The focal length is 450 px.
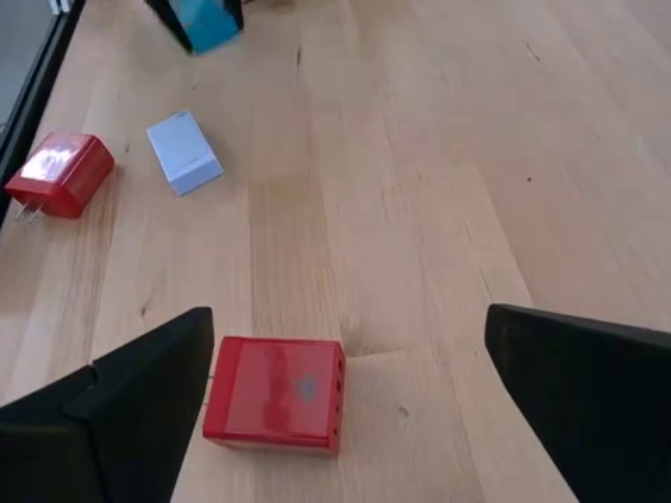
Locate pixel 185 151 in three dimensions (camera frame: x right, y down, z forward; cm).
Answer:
(-10.2, -6.7, 30.1)

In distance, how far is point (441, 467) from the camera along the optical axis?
0.629ft

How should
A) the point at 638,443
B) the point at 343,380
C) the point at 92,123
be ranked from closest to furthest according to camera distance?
the point at 638,443 → the point at 343,380 → the point at 92,123

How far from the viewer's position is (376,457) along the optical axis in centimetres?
19.7

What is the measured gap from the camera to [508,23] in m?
0.346

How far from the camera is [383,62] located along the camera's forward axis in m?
0.344

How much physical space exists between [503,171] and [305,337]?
15.1 centimetres

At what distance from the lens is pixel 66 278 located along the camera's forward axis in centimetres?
27.8

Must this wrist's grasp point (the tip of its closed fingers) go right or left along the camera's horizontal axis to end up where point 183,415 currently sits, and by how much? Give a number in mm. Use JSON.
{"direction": "left", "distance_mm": 35}

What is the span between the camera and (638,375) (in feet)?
0.219

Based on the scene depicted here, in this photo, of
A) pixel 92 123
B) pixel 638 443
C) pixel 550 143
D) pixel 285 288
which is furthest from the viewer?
pixel 92 123

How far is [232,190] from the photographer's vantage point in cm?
29.6

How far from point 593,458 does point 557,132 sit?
0.816ft

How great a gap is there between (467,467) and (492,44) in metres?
0.288

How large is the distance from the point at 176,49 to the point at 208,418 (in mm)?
342

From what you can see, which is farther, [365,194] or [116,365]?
[365,194]

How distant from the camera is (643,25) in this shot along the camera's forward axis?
0.321 meters

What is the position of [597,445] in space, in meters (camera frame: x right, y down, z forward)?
(0.042, 0.031, 0.075)

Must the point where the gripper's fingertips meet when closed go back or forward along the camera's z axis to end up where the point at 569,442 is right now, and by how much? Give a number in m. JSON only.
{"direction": "back", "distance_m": 0.028}

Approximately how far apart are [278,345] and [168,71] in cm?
29.5

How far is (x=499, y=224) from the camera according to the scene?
252 millimetres

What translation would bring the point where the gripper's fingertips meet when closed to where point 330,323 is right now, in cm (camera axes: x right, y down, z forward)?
(-0.8, 1.9, 12.5)

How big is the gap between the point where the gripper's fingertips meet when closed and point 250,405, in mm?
101

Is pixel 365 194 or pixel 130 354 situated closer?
pixel 130 354

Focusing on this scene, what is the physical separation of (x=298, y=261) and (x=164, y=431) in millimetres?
181

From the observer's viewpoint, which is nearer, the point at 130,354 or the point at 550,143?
the point at 130,354

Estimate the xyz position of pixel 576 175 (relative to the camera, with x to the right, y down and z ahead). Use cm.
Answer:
(13.6, -4.3, 26.2)
